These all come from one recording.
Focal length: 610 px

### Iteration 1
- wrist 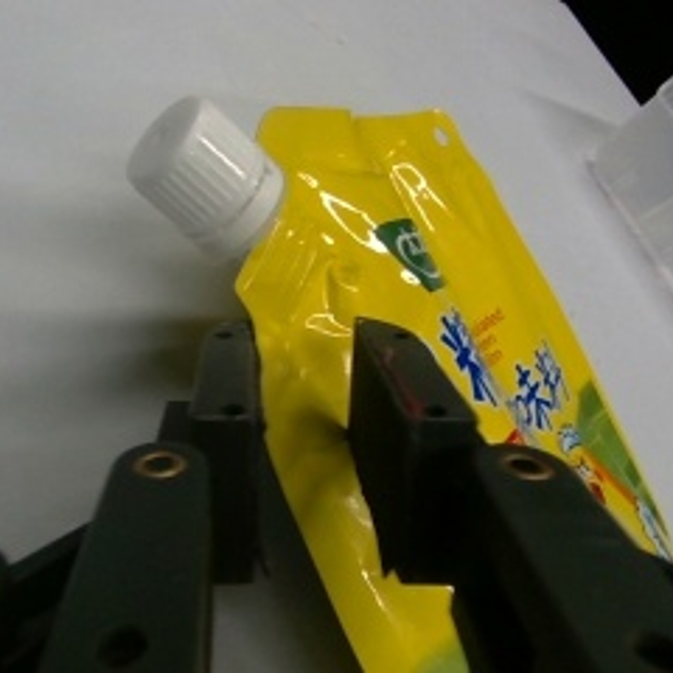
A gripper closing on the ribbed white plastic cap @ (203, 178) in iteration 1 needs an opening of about 1.9 cm.

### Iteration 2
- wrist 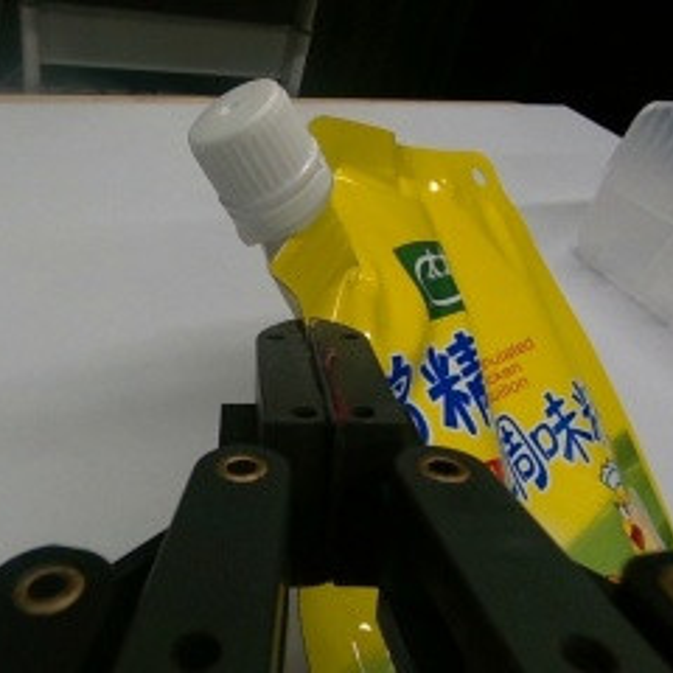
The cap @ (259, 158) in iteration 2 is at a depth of 11.9 cm.
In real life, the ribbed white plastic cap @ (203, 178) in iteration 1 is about 2.6 cm long.
